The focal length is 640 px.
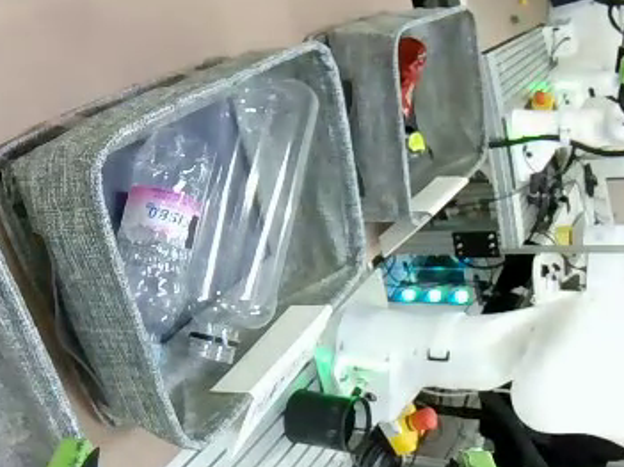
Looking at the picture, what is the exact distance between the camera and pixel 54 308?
395mm

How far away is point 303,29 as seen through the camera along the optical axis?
68.3 cm

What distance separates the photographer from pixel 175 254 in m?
0.450

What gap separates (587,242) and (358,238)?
151.9cm

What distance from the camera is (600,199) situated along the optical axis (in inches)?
96.72

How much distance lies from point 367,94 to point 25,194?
40.7 centimetres

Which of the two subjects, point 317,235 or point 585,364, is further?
point 585,364

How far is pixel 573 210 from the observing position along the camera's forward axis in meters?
2.319

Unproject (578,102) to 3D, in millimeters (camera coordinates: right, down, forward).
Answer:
(1001, -503, 2254)

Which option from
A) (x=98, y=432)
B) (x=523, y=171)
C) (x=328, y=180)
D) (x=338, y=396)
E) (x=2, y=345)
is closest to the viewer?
(x=2, y=345)

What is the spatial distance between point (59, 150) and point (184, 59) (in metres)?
0.210

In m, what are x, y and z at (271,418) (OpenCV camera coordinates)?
(-0.054, 0.253, 0.859)

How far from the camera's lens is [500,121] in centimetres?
188.8

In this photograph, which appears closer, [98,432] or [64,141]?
[64,141]

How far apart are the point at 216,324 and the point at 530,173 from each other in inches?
62.96

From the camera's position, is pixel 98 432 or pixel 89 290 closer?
pixel 89 290

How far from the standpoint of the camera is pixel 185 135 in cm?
52.5

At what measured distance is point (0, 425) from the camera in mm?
348

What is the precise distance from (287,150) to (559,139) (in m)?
1.550

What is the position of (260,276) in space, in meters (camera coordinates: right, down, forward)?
(-0.047, 0.039, 0.588)

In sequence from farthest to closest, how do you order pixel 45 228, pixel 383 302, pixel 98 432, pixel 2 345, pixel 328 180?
pixel 383 302 → pixel 328 180 → pixel 98 432 → pixel 45 228 → pixel 2 345

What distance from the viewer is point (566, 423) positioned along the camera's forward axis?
77.8 centimetres

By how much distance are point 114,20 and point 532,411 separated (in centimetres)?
68.2
